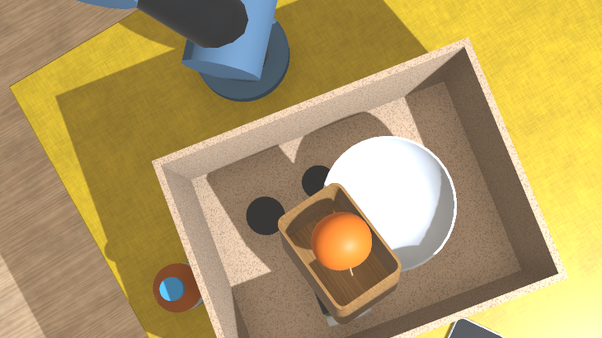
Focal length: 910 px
Input: the camera and the cap at <314, 179> less than 3m apart? Answer yes or no.
Output: Yes.
Input: Give an estimate of the distance between the bowl at <400, 194> and the bottle at <176, 288>. I need it in m.
Output: 0.32m.
Input: Find the distance between the point at <93, 250> and the camera. I need it in m.
Output: 2.01m.
